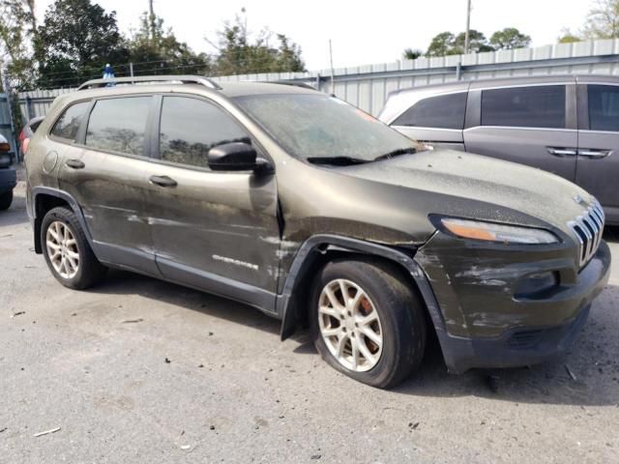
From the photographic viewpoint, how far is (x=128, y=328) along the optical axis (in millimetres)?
4094

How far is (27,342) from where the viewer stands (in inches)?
154

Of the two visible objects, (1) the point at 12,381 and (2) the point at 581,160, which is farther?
(2) the point at 581,160

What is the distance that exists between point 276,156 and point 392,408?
1.57 metres

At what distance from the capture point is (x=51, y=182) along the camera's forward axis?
475cm

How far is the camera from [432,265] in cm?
278

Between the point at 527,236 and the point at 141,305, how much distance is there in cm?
307

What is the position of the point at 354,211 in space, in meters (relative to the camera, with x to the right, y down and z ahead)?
(0.24, -0.11, 3.00)

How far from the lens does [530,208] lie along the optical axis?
2.90 meters

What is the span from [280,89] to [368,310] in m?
1.93

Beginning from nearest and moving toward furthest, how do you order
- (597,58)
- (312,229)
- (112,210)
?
1. (312,229)
2. (112,210)
3. (597,58)

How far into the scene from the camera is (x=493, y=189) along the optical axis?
10.1 feet

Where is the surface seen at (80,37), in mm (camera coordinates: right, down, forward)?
(-10065, -8575, 24719)

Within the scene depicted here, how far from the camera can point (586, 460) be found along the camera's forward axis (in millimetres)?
2480

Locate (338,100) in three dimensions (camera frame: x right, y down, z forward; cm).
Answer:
(23, -107, 455)

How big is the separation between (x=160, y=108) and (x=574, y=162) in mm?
4354

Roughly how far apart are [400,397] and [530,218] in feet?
3.80

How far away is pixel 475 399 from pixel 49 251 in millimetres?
3896

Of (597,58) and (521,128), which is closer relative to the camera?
(521,128)

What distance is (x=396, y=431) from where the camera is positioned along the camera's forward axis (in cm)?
273

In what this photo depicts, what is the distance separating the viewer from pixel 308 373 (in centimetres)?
334

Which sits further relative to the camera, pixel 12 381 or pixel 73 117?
pixel 73 117

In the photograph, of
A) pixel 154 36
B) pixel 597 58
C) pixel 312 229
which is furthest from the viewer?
pixel 154 36
